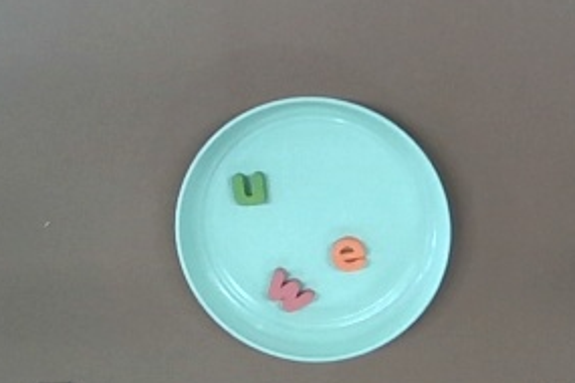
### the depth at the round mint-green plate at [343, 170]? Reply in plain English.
Close to 57.1 cm.

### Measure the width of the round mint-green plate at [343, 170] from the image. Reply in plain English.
Looks like 19.8 cm.

